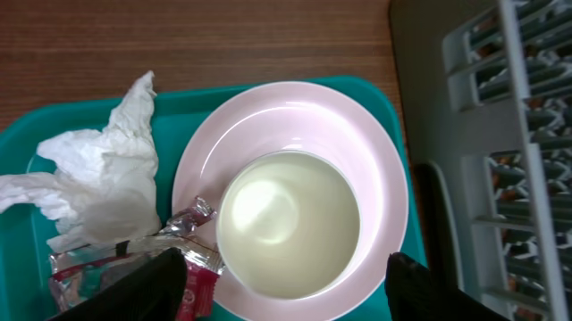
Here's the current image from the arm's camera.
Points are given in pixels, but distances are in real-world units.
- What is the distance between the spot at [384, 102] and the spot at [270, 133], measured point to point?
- Looks like 10.7 cm.
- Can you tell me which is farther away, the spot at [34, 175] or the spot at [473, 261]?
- Looks like the spot at [473, 261].
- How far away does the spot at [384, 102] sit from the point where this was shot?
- The depth is 25.8 cm.
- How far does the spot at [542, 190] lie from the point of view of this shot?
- 17.9 cm or so.
